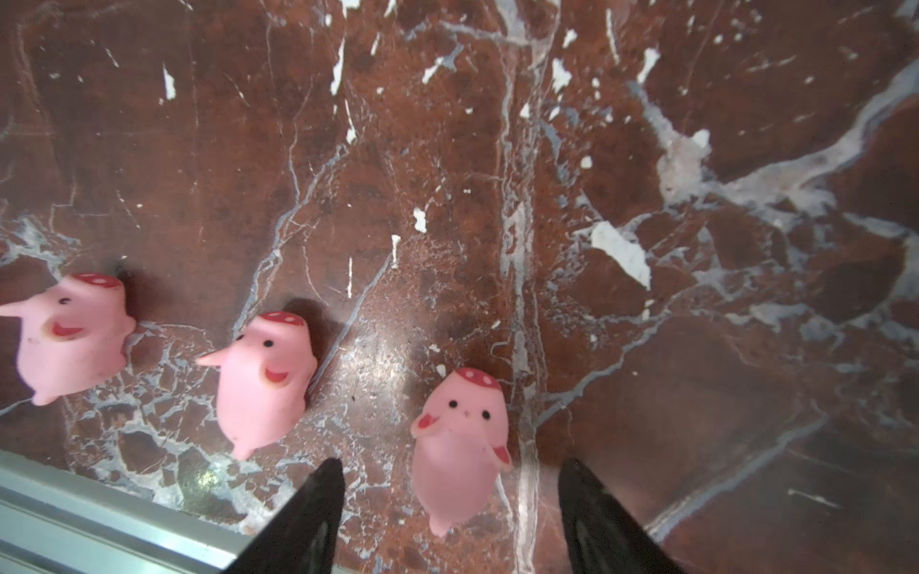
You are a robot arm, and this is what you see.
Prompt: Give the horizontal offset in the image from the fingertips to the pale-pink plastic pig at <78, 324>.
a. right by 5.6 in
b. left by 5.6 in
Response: b

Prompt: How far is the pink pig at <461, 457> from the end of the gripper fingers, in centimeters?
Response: 1.1 cm.

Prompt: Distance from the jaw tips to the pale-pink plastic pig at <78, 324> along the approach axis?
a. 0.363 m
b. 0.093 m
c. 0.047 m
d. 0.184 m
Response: c

